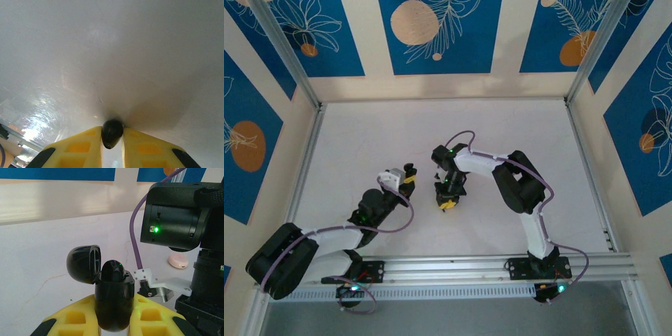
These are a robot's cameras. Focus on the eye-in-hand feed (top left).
* **gripper-frame vertical shift to the earbud at (112, 130) (cm):** 1.1 up
